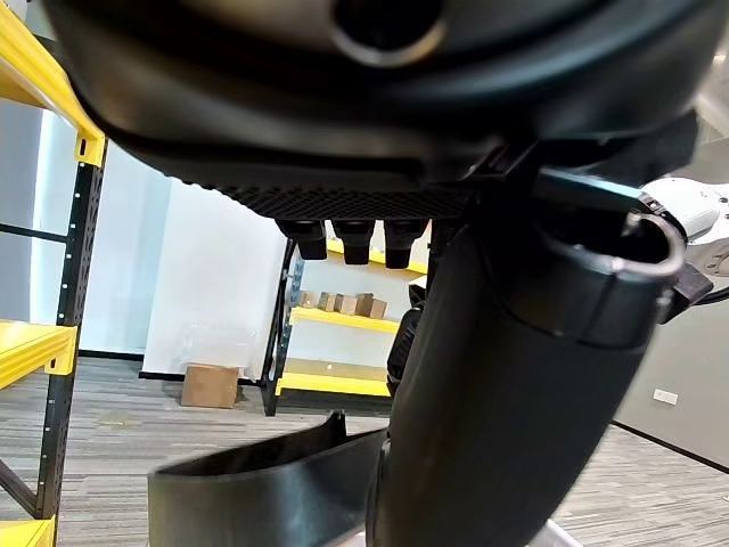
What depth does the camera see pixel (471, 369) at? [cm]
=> 6.4 centimetres.
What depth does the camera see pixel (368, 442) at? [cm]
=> 10.9 centimetres.
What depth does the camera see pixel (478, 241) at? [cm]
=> 6.3 centimetres.
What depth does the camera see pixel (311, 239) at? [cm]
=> 13.4 centimetres.
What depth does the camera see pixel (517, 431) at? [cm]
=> 6.4 centimetres.
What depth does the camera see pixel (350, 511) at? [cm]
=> 10.4 centimetres.
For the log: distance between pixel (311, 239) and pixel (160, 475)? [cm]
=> 8.6 centimetres.
